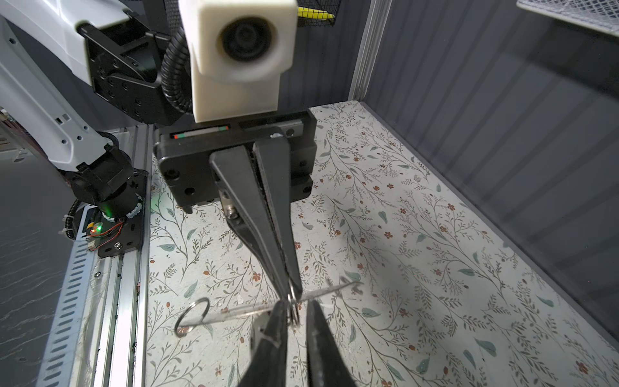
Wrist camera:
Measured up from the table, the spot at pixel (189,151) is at 32.4 cm.
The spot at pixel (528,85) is 23.9 cm above the table.
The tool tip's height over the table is 29.9 cm.
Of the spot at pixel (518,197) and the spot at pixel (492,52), the spot at pixel (492,52) is higher.
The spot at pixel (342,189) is 0.0 cm above the table.
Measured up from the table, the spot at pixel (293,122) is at 31.9 cm.
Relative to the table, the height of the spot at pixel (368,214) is 0.0 cm.
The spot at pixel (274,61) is 36.6 cm above the table.
